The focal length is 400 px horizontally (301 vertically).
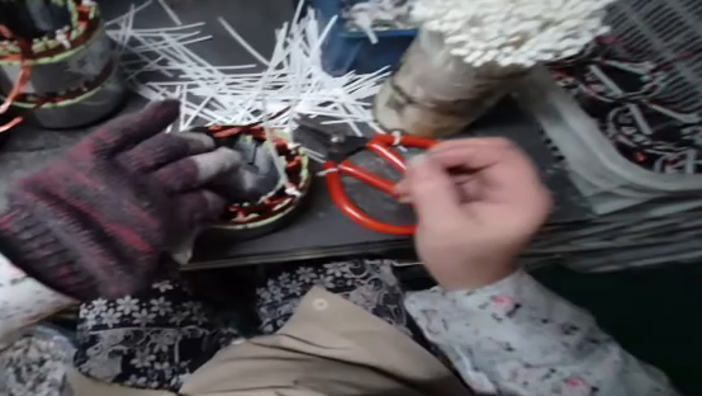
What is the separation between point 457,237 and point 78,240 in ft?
0.633

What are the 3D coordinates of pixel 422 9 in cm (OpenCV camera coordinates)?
(4.0, -16.1, 29.4)

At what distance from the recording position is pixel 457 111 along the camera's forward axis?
0.363 metres

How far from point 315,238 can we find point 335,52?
232 mm

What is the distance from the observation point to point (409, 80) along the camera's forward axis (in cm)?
34.9

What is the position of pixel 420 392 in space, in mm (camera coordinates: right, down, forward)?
(51, 212, 364)

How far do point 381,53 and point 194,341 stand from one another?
42.9 centimetres

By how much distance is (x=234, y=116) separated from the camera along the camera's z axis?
364 millimetres

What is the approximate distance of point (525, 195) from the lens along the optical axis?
24.4cm

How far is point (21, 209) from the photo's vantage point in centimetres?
15.3

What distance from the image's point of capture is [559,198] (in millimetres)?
406

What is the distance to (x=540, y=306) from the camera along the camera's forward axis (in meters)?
0.272

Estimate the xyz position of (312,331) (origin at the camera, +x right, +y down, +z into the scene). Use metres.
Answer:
(-0.040, 0.187, 0.428)

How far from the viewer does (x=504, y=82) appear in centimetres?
34.3

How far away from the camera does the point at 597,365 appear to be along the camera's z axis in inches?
10.84
